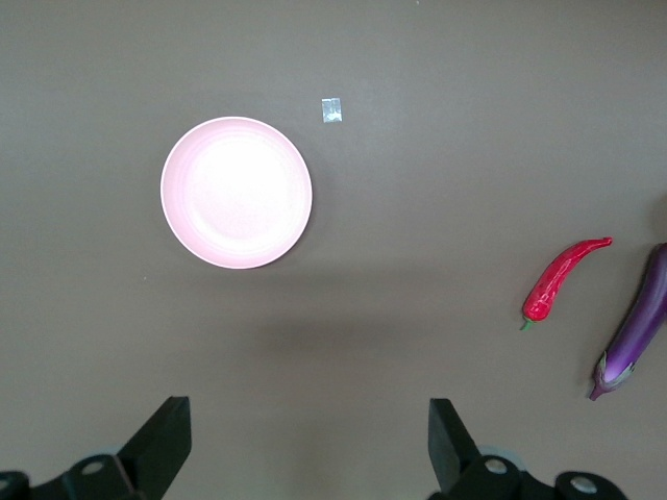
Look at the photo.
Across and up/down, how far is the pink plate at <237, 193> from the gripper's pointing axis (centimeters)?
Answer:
12.5 cm to the left, 11.1 cm up
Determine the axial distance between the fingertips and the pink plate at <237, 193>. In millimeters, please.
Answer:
391 mm
